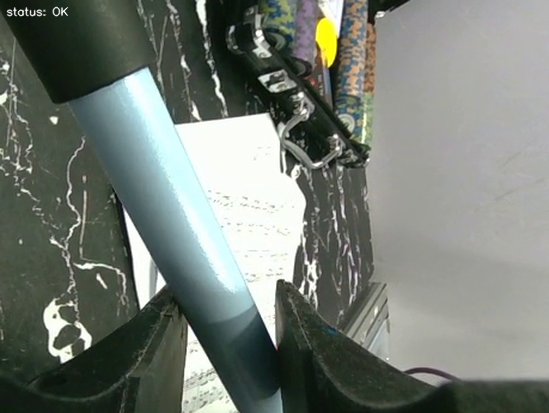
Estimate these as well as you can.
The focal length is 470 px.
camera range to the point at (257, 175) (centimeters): 40
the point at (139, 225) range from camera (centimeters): 11
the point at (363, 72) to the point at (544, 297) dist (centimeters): 41
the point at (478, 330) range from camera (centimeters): 73
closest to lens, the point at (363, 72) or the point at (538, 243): point at (363, 72)
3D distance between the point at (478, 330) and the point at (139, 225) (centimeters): 74
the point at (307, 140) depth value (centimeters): 53
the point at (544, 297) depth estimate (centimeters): 68
